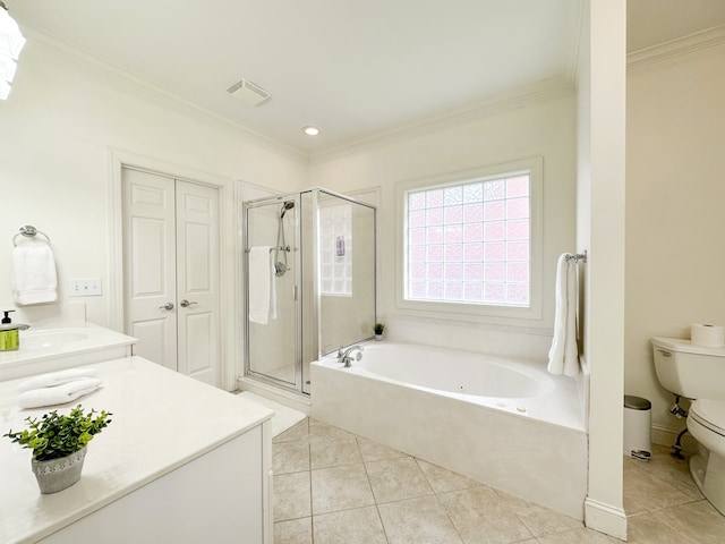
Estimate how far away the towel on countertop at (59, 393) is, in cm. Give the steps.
Edge pixels: (18, 403), (101, 385)
Physical span ≈ 28.2 cm
Span in the image = √((101 - 18)² + (403 - 385)²) = 85 px
Focal length ≈ 290 px
Distance = focal length × physical span / span in the image = 290 × 28.2 / 85 = 96.2 cm
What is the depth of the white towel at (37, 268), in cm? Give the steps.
Edge pixels: (33, 239), (33, 305)
Physical span ≈ 37.9 cm
Span in the image = 305 - 239 = 66 px
Distance = focal length × physical span / span in the image = 290 × 37.9 / 66 = 166.5 cm
